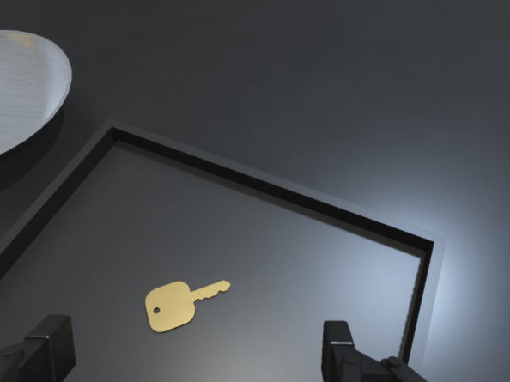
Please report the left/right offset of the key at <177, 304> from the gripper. 0.027 meters to the left
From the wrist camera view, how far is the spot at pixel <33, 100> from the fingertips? Around 0.283 meters
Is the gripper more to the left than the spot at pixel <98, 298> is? No
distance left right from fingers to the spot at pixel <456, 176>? 0.176 meters to the right
